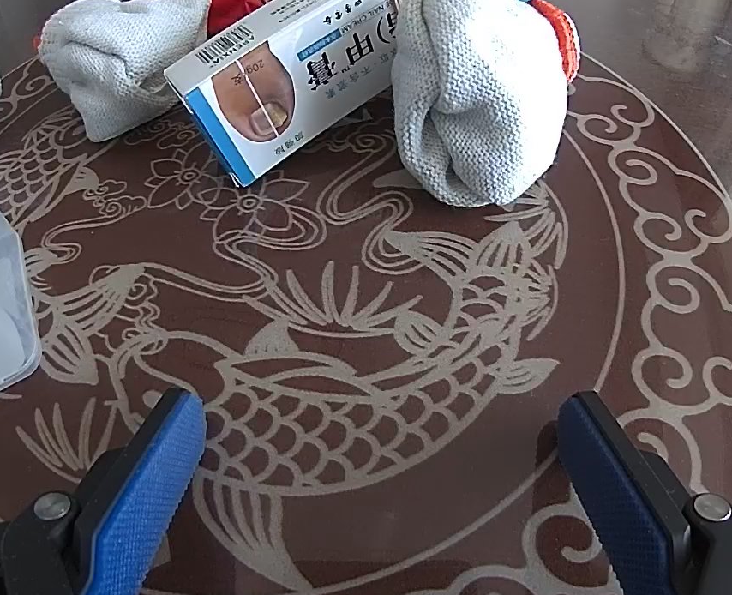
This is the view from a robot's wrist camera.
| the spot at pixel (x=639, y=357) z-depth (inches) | 5.1 |
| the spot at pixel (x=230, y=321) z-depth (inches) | 5.4 |
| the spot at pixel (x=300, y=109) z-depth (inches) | 6.1 |
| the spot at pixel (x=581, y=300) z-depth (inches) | 5.5 |
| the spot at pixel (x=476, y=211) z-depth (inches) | 6.2 |
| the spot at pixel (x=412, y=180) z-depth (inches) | 6.5 |
